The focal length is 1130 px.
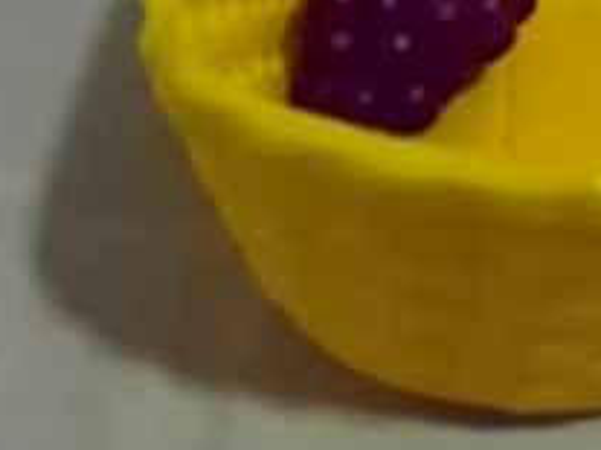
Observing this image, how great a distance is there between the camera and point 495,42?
35.1 centimetres

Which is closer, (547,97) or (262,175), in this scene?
(262,175)

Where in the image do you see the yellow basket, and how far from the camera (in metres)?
[564, 265], 0.224 metres

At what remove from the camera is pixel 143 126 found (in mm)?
371

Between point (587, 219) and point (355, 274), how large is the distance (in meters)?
0.06

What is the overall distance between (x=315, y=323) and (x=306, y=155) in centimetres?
8.0

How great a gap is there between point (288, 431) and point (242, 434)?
1.3 centimetres

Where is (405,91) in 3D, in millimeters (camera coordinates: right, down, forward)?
(31, -40, 338)

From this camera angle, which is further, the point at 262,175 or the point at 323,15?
the point at 323,15

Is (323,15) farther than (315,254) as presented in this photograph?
Yes

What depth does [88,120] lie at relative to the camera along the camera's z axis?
1.227 feet

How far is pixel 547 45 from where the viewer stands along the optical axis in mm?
395

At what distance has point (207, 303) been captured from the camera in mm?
328

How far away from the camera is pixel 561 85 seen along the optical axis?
0.38 meters

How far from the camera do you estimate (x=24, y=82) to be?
387 millimetres

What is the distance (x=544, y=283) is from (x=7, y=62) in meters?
0.24

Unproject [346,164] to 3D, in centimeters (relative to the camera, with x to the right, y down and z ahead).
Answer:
(0.9, -1.2, 21.5)

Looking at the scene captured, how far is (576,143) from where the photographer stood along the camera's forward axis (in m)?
0.37
